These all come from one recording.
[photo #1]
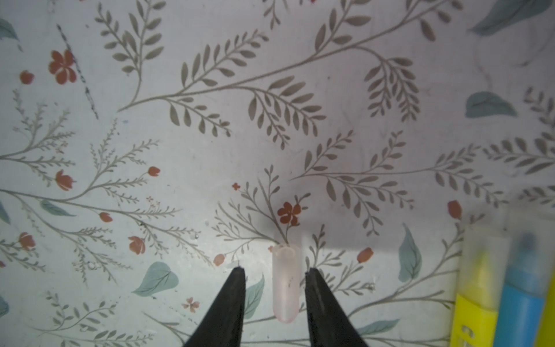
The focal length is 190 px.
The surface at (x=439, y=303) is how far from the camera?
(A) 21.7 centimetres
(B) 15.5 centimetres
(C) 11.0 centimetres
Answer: C
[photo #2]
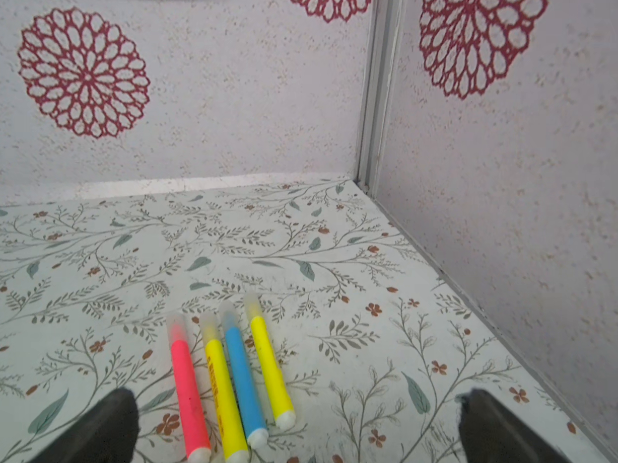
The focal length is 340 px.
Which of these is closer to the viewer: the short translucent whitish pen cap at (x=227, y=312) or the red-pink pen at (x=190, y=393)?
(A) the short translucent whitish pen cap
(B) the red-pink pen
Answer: B
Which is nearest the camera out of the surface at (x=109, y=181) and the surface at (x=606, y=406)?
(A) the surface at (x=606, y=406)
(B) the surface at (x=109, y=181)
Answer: A
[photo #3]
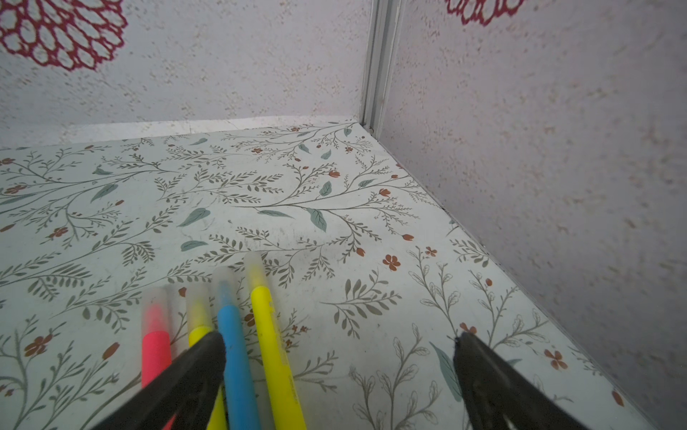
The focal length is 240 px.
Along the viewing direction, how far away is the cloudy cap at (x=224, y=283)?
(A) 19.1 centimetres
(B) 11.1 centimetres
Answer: A
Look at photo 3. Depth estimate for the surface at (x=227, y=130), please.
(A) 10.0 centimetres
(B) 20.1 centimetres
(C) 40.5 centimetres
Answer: C
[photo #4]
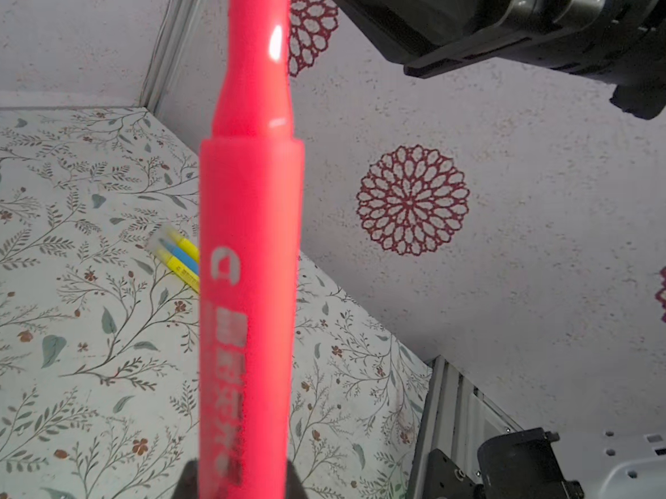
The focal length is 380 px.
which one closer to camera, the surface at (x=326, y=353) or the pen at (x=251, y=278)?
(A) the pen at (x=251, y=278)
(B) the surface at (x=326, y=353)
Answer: A
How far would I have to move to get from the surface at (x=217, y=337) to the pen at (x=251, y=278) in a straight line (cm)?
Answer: 1.0 centimetres
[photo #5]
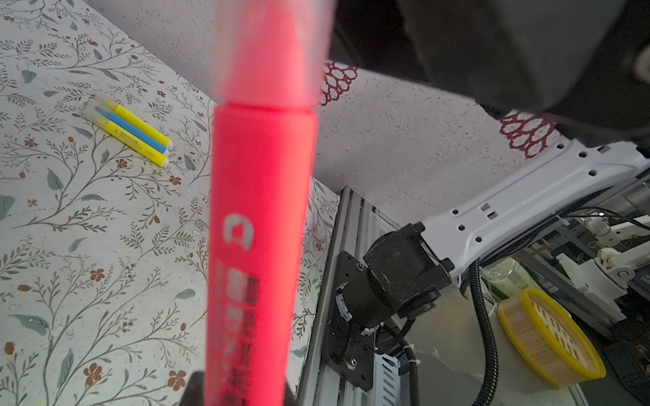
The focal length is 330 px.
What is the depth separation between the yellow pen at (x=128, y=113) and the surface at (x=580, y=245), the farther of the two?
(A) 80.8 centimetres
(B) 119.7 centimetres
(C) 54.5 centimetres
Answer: A
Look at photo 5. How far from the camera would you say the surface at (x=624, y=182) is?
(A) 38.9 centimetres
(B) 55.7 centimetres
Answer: A
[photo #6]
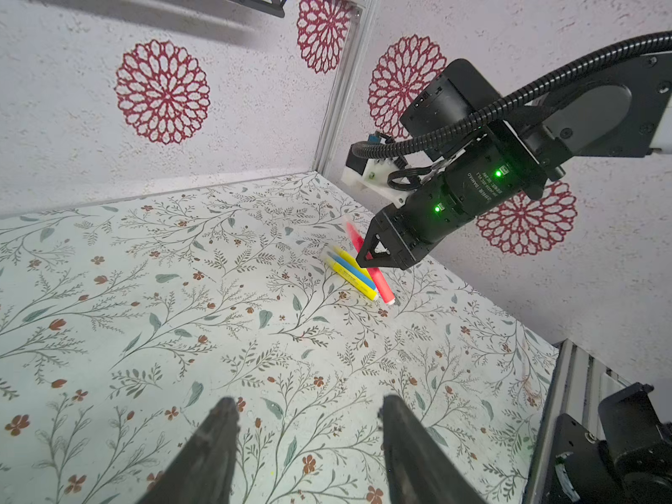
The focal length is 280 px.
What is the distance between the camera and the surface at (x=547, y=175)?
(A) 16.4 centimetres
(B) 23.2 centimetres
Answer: B
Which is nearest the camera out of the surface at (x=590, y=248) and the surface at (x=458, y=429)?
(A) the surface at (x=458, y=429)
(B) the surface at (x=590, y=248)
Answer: A
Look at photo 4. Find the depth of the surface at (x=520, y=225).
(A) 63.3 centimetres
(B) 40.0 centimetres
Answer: A
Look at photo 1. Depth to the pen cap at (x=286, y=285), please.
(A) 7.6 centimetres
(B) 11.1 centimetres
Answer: B
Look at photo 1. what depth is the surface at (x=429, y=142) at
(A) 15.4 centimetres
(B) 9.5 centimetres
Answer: B
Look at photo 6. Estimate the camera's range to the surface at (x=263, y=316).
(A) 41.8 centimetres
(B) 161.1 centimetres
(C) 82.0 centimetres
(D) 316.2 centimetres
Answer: A
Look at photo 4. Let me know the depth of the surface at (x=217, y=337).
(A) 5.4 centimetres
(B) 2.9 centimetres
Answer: A
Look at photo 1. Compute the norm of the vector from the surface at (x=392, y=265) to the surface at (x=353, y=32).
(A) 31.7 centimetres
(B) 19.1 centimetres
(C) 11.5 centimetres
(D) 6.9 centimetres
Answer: C
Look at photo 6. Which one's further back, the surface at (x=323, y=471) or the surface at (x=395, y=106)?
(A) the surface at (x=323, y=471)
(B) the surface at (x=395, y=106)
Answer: B
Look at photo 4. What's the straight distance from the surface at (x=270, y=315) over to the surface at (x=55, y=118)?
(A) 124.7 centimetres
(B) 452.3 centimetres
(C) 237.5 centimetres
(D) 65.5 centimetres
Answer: D
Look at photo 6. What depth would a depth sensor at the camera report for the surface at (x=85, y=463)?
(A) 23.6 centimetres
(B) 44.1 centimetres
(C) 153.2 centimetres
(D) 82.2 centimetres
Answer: A
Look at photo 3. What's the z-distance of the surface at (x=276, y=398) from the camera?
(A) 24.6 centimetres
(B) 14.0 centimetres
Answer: B
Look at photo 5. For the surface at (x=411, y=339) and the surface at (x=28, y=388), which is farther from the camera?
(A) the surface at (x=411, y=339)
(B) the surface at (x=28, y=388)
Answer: A
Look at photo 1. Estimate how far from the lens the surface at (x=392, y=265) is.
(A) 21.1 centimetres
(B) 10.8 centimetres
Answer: B
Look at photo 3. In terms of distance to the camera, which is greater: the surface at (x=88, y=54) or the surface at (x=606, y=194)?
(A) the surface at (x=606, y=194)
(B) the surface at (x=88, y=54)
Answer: B
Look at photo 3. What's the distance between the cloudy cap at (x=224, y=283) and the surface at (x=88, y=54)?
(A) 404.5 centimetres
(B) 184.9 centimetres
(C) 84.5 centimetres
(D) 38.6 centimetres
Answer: D
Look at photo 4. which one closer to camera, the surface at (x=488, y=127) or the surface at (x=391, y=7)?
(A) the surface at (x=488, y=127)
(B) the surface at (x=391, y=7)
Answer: B
